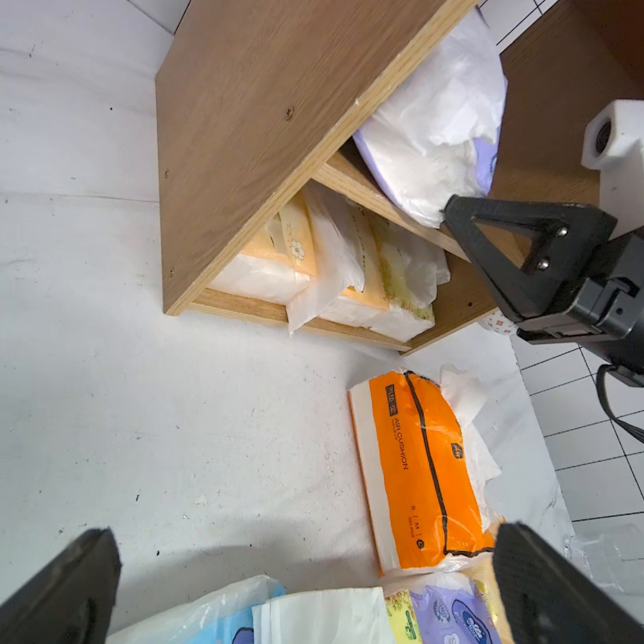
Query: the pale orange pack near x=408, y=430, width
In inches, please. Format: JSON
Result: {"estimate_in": 3.4}
